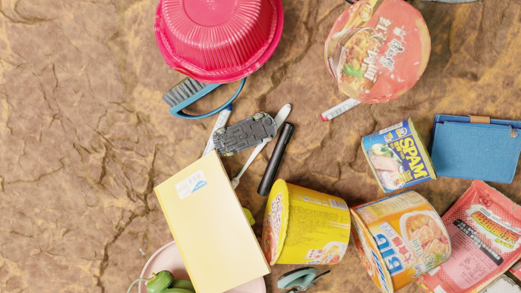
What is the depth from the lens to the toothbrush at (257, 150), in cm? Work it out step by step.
Edges: (290, 103), (232, 188)
Actual size parallel to the image plane ≈ 17.1 cm
Size in pixels = √((290 - 232)² + (188 - 103)²) = 103 px
Focal length ≈ 370 px
Distance = focal length · actual size / size in pixels = 370 · 17.1 / 103 = 61.4 cm
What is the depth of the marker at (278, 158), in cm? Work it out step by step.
Edges: (290, 123), (261, 195)
Actual size parallel to the image plane ≈ 13.0 cm
Size in pixels = √((290 - 261)² + (195 - 123)²) = 78 px
Distance = focal length · actual size / size in pixels = 370 · 13.0 / 78 = 61.7 cm
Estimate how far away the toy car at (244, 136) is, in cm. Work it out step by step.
Edges: (214, 146), (275, 122)
Actual size parallel to the image plane ≈ 10.5 cm
Size in pixels = √((275 - 214)² + (146 - 122)²) = 66 px
Distance = focal length · actual size / size in pixels = 370 · 10.5 / 66 = 58.9 cm
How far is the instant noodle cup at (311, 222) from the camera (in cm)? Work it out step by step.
Edges: (263, 222), (350, 222)
Actual size parallel to the image plane ≈ 14.0 cm
Size in pixels = 350 - 263 = 87 px
Distance = focal length · actual size / size in pixels = 370 · 14.0 / 87 = 59.5 cm
